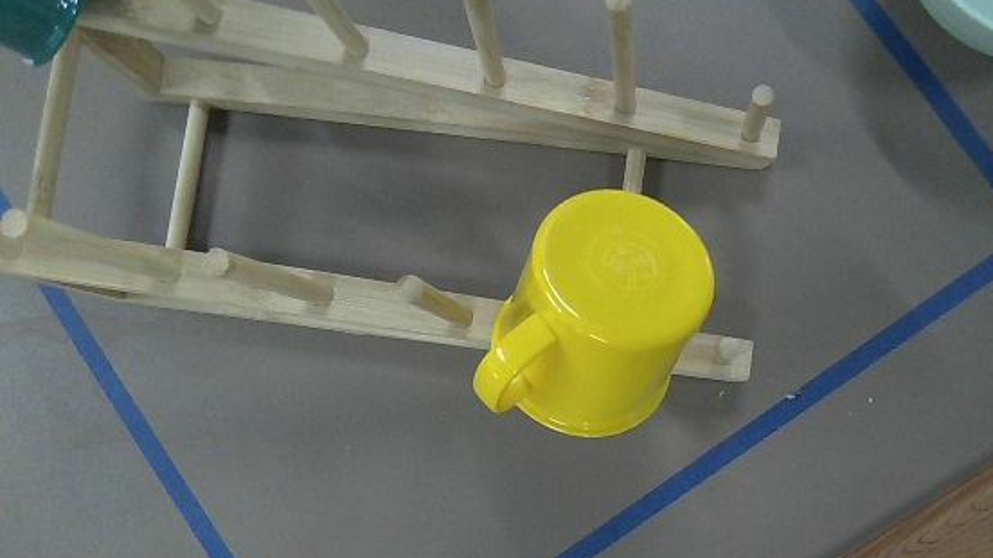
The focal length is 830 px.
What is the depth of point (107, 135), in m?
0.41
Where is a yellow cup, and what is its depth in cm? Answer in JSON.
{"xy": [605, 308], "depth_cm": 27.9}
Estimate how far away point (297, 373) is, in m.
0.40
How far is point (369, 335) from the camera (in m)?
0.40
